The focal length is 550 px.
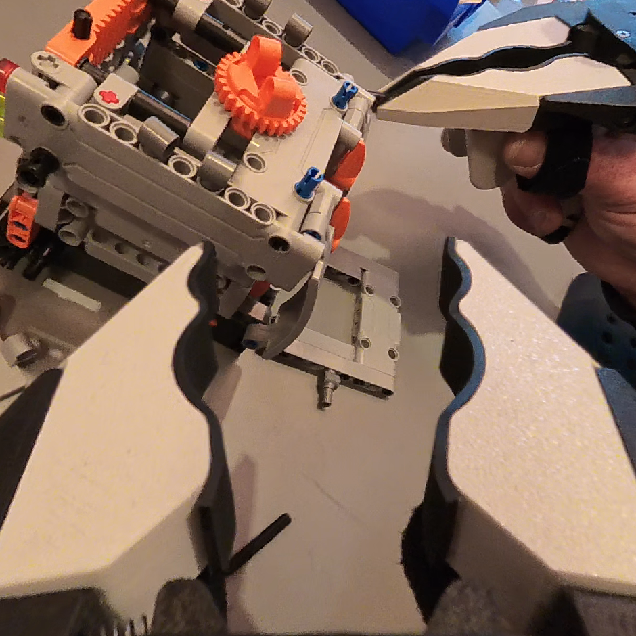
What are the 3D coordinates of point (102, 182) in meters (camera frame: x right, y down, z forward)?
(-0.060, -0.038, 0.153)

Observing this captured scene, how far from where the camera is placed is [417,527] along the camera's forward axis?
0.803 ft

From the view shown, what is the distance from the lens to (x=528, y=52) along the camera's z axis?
23.6 cm

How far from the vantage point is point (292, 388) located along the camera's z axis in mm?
245

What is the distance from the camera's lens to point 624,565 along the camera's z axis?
2.45 inches

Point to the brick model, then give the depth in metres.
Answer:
[174,138], 0.140 metres

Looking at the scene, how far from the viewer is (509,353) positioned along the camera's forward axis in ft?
0.306

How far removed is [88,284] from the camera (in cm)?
21.9

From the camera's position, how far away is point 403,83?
0.227 metres

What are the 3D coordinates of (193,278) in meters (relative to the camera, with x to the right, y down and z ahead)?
(-0.026, -0.009, 0.117)

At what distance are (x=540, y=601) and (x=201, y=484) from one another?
43 millimetres

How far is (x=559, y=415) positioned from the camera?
0.081 metres
